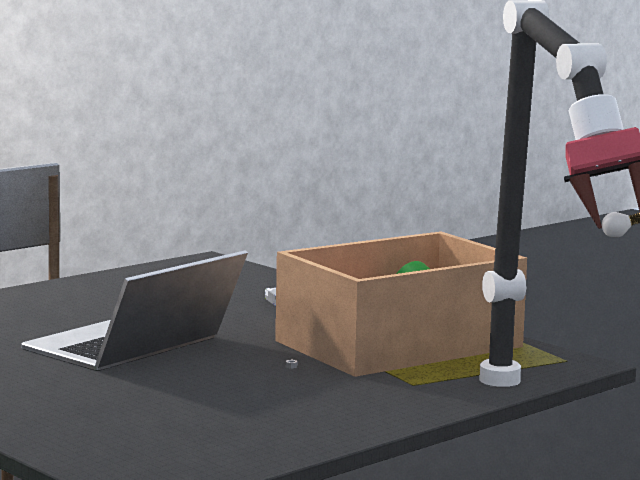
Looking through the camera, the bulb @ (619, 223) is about 2.44 m away.
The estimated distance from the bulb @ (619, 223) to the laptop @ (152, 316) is 0.90 m.
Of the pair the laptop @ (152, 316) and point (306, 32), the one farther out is point (306, 32).
